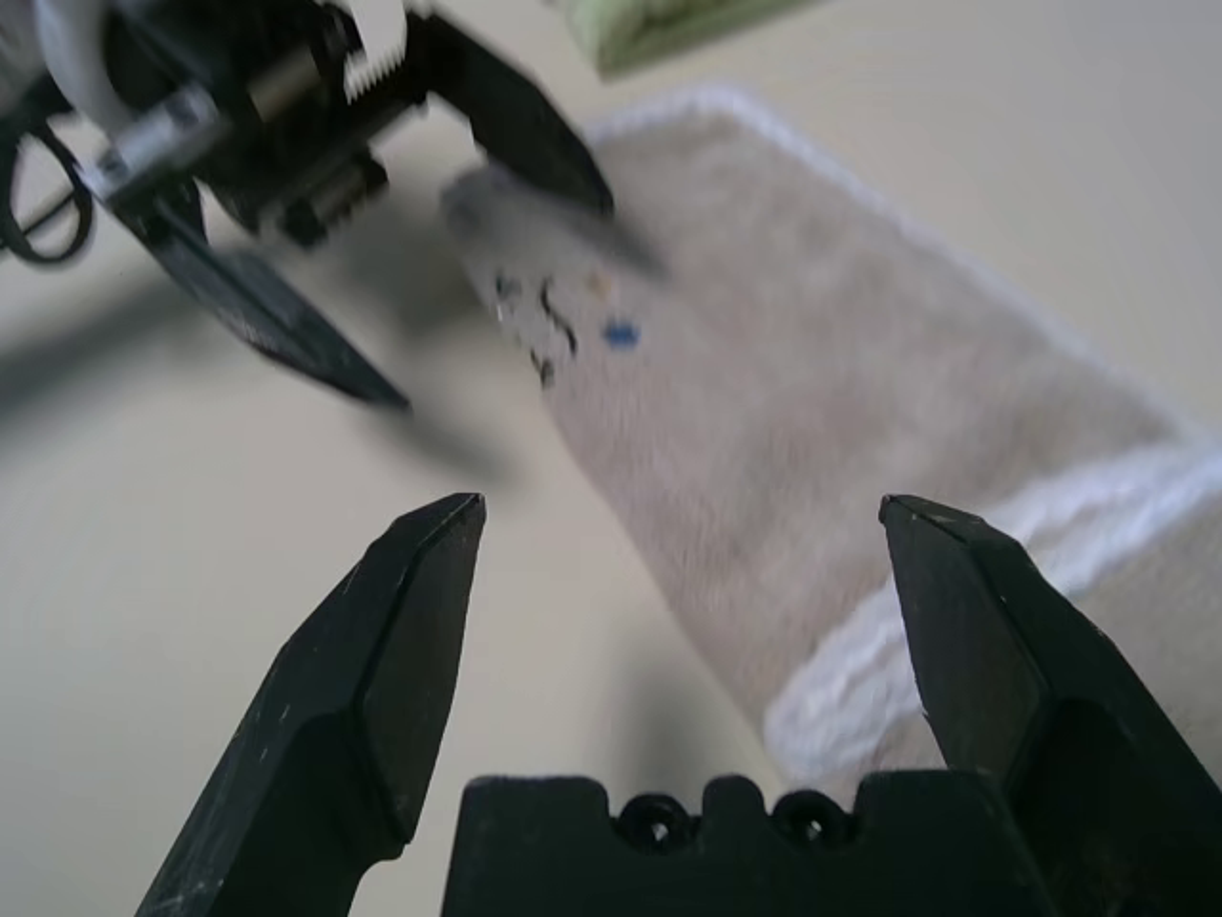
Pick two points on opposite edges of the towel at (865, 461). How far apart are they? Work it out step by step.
True span: about 12.4 cm
Endpoints: (663, 591), (1065, 334)
Apparent span = sqrt((1065 - 663)^2 + (591 - 334)^2) = 477 px
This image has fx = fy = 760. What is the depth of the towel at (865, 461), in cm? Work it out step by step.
Depth = focal length * true span / apparent span = 760 * 12.4 / 477 = 19.8 cm
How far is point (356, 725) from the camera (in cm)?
7.3
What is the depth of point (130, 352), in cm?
28.0
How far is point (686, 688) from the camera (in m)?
0.165
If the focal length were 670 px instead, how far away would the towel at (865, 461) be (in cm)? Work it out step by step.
Depth = focal length * true span / apparent span = 670 * 12.4 / 477 = 17.4 cm
